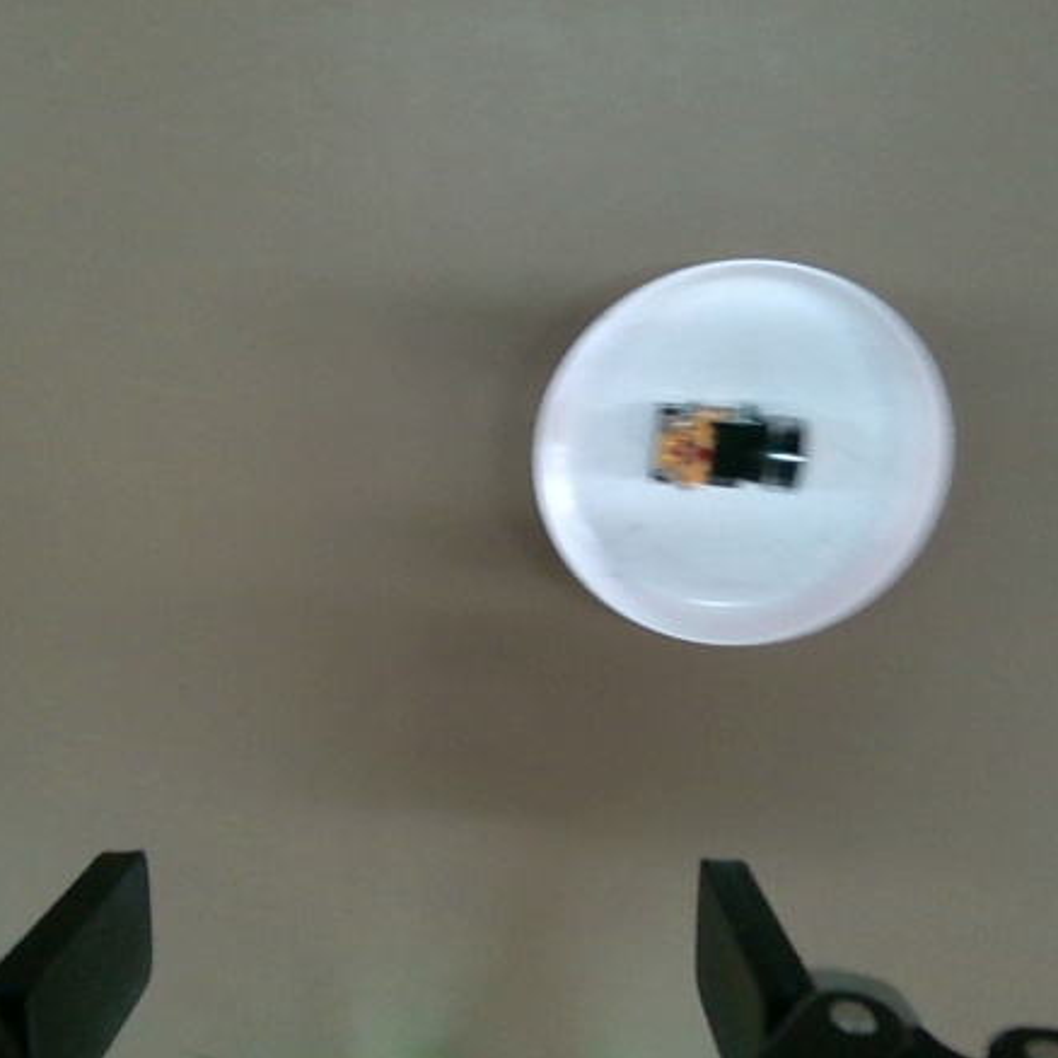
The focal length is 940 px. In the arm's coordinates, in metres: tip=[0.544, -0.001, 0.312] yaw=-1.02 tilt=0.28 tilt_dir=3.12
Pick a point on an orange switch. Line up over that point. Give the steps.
Orange switch: pixel (725, 450)
Going straight down, the gripper lands at: (561, 450)
Gap right in the image ≈ 0.075 m
Gap up in the image ≈ 0.007 m
Image right, in the arm's axes = (cos(yaw), sin(yaw)) = (cos(-1.02), sin(-1.02)) = (0.523, -0.852)
Image up, in the arm's axes = (-sin(yaw), cos(yaw)) = (0.852, 0.523)
Move = gap right × image right + gap up × image up = 0.075 × (0.523, -0.852) + 0.007 × (0.852, 0.523) = (0.045, -0.060) m
New position = tip + move = (0.544, -0.001) + (0.045, -0.060) = (0.589, -0.061) m
Distance to move = √(0.045² + (-0.060)²) = 0.075 m
Lined up before the move (within 0.02 m)? 0.075 ≥ 0.02, so no
